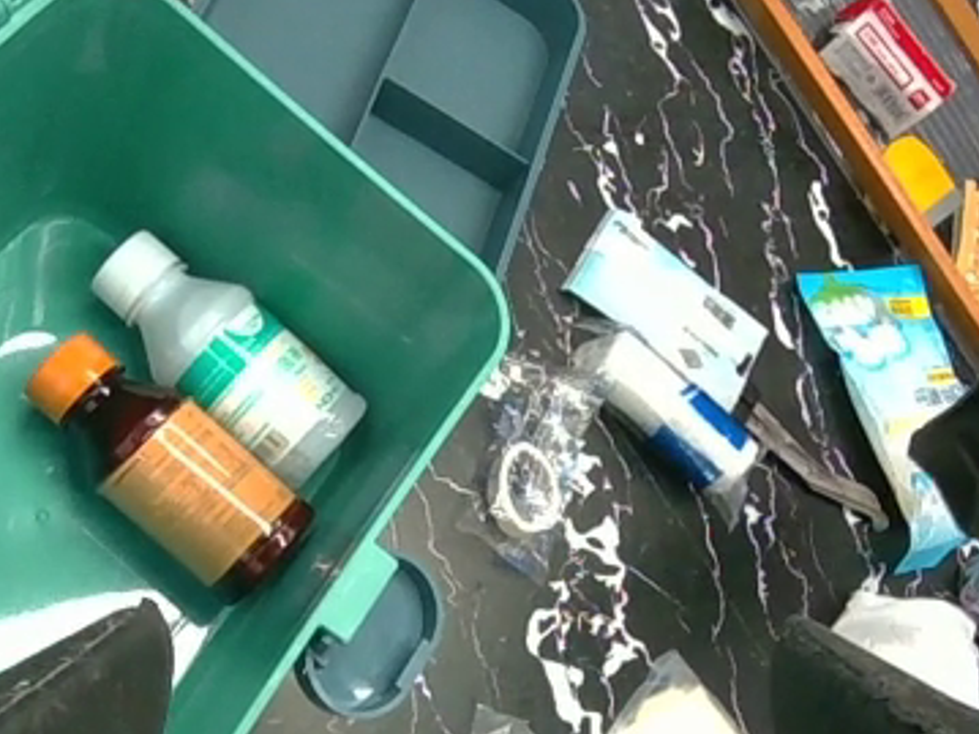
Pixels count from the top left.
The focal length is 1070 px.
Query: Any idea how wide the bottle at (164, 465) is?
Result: 4.1 cm
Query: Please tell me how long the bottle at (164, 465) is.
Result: 9.9 cm
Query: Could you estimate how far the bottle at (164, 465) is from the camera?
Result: 34.1 cm
